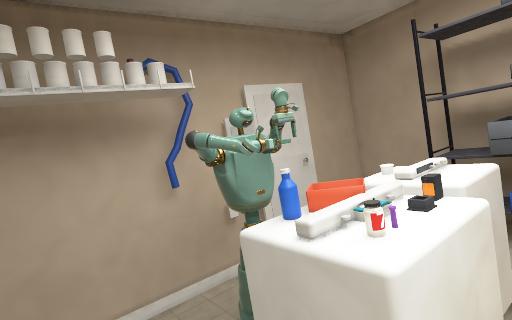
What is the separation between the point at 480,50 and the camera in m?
3.25

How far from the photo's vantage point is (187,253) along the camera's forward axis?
9.717 feet

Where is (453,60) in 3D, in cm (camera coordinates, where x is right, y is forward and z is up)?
(221.3, 346.0, 111.5)

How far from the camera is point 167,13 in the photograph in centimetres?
288.7

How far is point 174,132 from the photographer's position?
9.646 ft

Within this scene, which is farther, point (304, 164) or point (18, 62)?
point (304, 164)

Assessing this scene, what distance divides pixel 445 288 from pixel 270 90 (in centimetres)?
281.7

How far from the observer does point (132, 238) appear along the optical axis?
267.0 centimetres

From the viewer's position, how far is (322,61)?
167.48 inches

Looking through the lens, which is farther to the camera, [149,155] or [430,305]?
[149,155]

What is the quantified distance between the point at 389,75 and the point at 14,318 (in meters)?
4.53

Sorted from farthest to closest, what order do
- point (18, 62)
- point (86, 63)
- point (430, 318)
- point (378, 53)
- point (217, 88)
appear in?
point (378, 53)
point (217, 88)
point (86, 63)
point (18, 62)
point (430, 318)

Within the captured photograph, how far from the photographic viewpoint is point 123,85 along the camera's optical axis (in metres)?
2.05

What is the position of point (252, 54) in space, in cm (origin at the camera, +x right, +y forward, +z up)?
(-4.0, 353.9, 120.9)

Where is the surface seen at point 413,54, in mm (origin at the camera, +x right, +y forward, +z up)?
(1929, 3784, 1292)

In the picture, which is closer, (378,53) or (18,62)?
(18,62)

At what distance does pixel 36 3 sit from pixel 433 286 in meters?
3.06

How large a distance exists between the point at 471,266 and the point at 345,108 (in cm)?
350.6

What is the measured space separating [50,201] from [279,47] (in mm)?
2896

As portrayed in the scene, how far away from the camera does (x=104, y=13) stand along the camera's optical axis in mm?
2620

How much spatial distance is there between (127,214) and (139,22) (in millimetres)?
1718

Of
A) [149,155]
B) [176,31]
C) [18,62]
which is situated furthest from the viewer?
[176,31]

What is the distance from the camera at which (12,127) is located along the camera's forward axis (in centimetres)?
221.9
